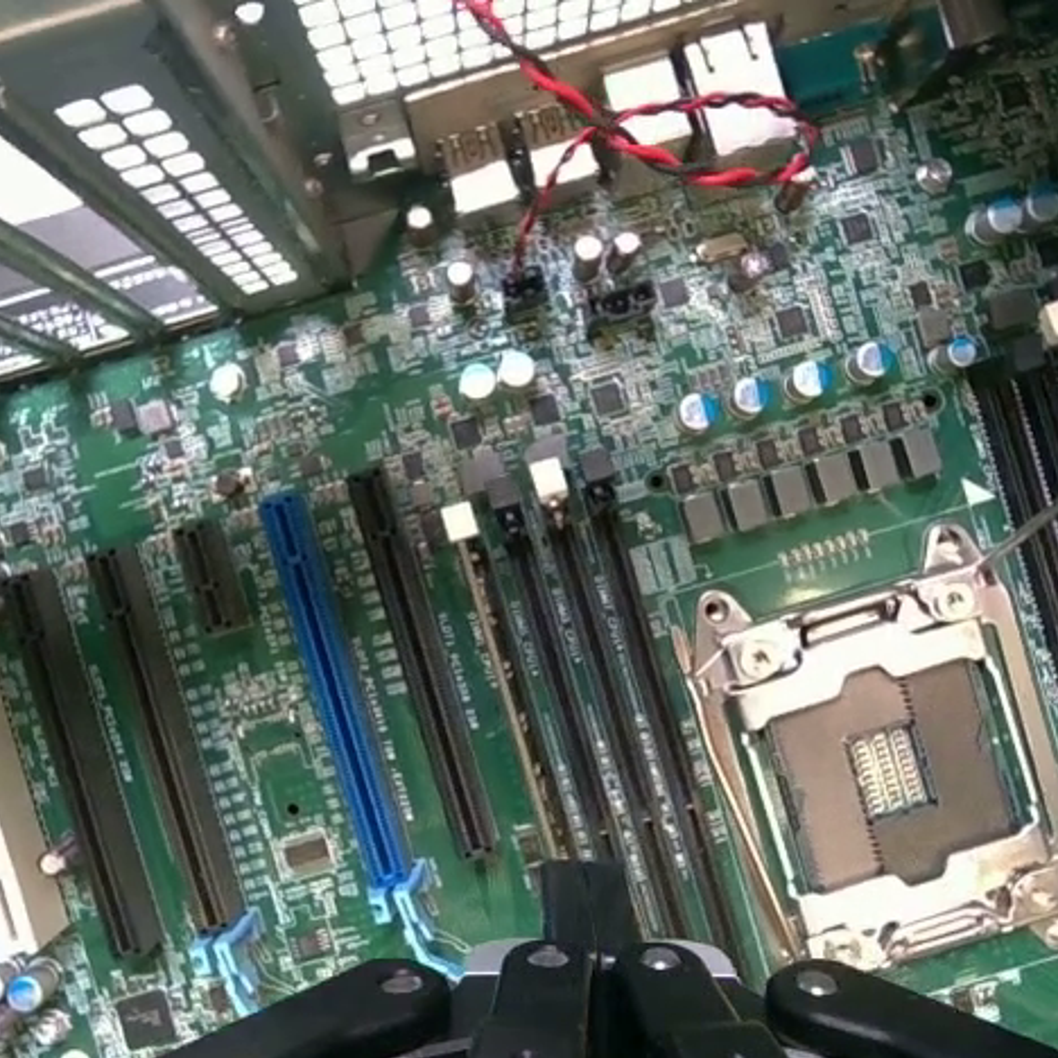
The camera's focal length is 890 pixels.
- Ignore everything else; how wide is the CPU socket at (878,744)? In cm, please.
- 7.7 centimeters
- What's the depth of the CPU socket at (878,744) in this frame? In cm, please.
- 20.7 centimeters
